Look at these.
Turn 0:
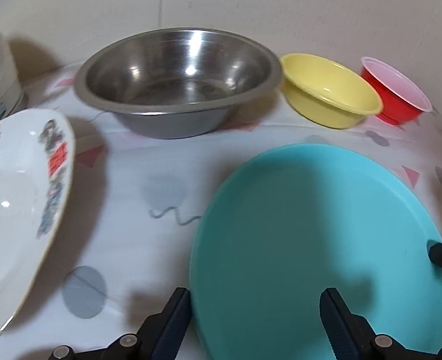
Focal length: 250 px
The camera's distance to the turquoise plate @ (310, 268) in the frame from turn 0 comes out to 13.7 centimetres.
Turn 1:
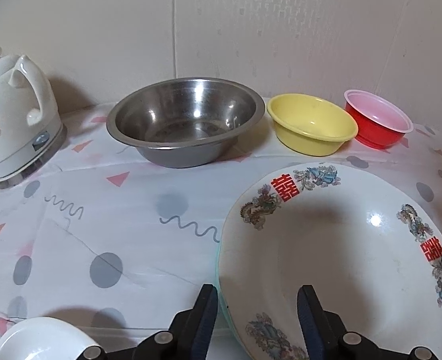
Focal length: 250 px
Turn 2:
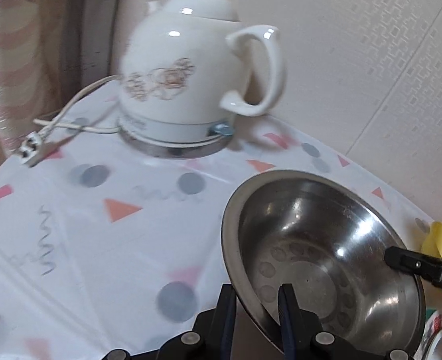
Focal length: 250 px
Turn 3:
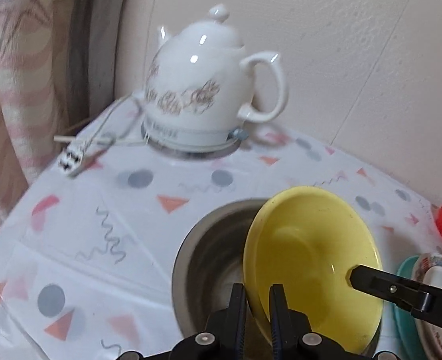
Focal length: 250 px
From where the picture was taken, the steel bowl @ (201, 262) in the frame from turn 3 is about 17.7 centimetres away.
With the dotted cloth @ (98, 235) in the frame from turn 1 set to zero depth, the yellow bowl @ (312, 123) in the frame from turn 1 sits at 13.1 centimetres.
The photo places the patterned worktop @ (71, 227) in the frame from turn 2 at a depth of 18.4 centimetres.
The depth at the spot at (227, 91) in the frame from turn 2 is 23.6 centimetres.
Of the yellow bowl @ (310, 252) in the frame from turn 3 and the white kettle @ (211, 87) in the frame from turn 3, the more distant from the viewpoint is the white kettle.
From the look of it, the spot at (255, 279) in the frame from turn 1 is 14.0 centimetres from the camera.
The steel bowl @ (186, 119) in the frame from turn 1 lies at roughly 33.1 centimetres from the camera.
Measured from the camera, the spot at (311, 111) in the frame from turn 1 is 32.8 centimetres away.
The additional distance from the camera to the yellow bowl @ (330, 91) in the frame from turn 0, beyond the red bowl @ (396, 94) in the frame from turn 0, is 5.1 centimetres.
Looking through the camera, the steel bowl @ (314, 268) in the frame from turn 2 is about 18.6 centimetres away.
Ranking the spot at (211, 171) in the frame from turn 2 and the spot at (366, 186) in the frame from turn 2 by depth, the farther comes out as the spot at (366, 186) in the frame from turn 2.
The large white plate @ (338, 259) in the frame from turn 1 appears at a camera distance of 17.0 centimetres.
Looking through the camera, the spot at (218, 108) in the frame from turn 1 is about 32.0 centimetres away.
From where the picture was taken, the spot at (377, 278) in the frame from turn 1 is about 15.5 centimetres away.
